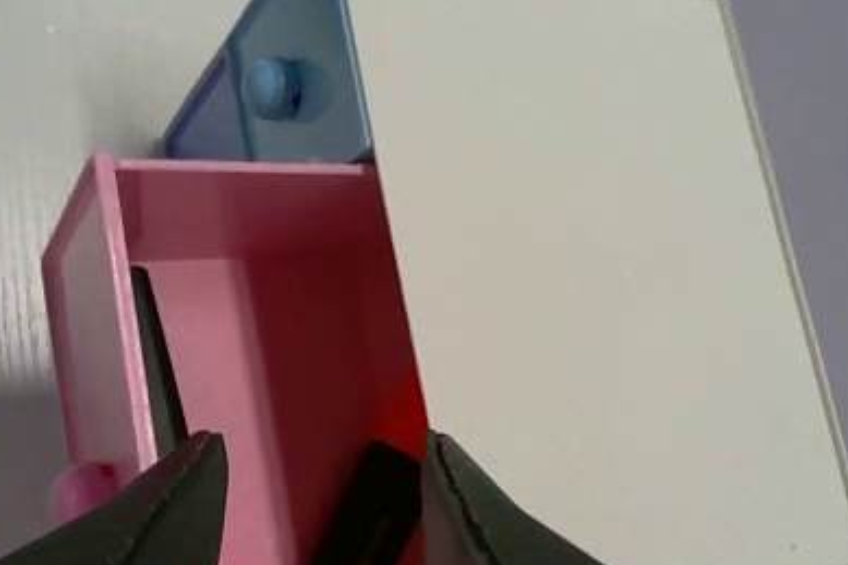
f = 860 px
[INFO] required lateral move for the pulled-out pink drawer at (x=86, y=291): left
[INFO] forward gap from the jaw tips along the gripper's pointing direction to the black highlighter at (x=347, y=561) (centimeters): 4
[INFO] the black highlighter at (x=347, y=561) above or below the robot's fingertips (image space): below
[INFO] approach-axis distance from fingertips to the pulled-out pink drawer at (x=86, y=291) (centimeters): 7
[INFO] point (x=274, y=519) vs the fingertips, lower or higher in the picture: lower
